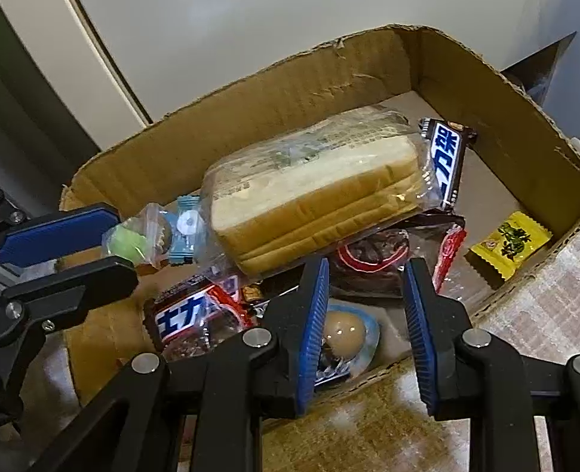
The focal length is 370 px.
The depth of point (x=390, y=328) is 18 cm.
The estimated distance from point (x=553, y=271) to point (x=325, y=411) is 15 cm.
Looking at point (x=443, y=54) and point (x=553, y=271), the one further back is point (x=443, y=54).
